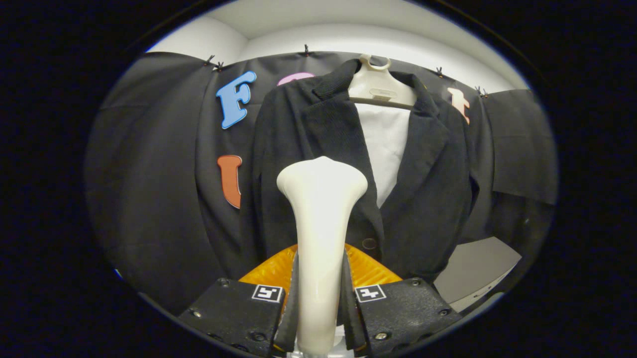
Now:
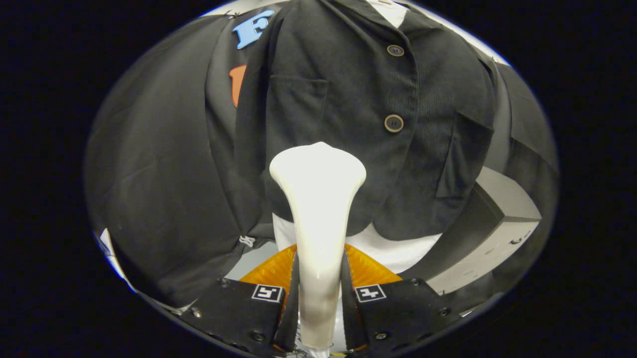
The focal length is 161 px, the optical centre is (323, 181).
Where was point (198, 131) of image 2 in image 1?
[194, 219]
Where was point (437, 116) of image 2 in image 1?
hidden
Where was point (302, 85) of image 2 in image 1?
hidden
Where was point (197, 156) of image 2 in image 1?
[195, 240]
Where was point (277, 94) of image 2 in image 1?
hidden
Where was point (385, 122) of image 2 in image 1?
hidden
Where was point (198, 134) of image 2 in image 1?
[194, 222]
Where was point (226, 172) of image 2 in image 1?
[223, 254]
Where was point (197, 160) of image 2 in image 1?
[196, 244]
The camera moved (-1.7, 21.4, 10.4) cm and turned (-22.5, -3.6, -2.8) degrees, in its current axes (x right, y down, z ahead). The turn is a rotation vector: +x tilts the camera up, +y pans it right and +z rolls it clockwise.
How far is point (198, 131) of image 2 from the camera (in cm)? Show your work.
Match in image 1: (194, 219)
Lens distortion: too large to triangulate
Depth ≈ 55.3 cm
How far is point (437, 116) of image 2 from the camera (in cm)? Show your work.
Match in image 1: hidden, so can't triangulate
Depth ≈ 15.2 cm
